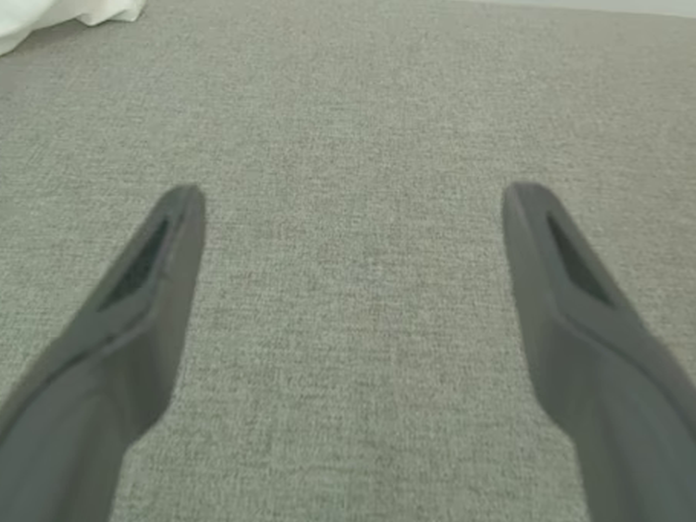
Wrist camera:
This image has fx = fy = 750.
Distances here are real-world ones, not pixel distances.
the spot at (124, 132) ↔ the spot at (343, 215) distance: 10.2 cm.
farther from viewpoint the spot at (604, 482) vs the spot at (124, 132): The spot at (124, 132).
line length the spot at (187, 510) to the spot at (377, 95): 20.0 cm.
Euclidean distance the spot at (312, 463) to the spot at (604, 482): 13.1 cm.
